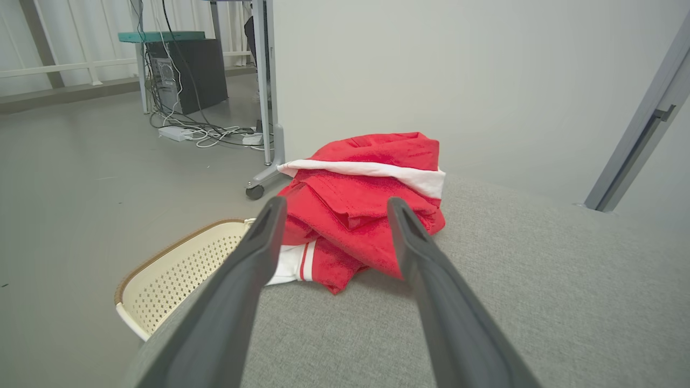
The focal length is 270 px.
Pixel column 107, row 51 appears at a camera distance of 1636 mm.
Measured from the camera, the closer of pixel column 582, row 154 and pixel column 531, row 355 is pixel column 531, row 355.
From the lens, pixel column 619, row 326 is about 209 mm away.
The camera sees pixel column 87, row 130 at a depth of 1326 mm.
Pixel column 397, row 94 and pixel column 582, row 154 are 477 mm apart.
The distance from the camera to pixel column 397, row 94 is 734 mm.
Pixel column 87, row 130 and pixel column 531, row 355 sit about 1928 mm from each other.
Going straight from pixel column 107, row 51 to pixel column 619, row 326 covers 2497 mm.
